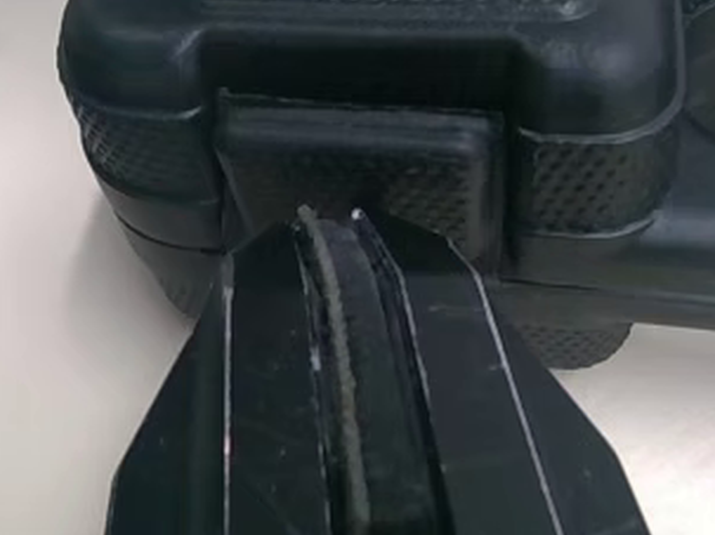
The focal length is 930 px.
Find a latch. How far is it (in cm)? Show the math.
Location: (355, 137)
Edge pixels: (224, 168), (501, 190)
Apparent span = sqrt((501 - 224)**2 + (190 - 168)**2) = 278 px
True span ~ 3.0 cm
Depth = focal length * true span / apparent span = 930 * 3.0 / 278 = 10.0 cm
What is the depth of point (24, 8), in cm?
21.3
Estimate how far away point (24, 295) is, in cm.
16.0
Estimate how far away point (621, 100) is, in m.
0.086
